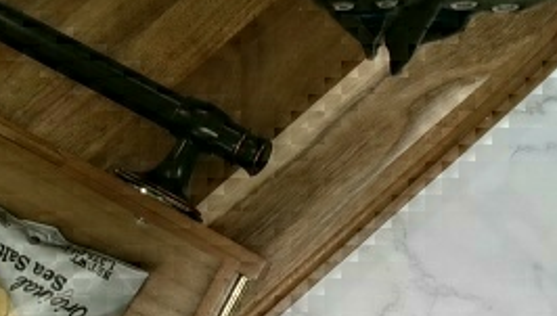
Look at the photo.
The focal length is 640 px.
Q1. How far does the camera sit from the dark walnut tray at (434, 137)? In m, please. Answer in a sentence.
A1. In this image, the depth of the dark walnut tray at (434, 137) is roughly 0.434 m.

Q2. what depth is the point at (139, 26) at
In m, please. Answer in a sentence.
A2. From the viewpoint of this photo, the point at (139, 26) is 0.448 m away.

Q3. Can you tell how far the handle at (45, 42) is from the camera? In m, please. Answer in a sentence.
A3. In this image, the depth of the handle at (45, 42) is roughly 0.374 m.

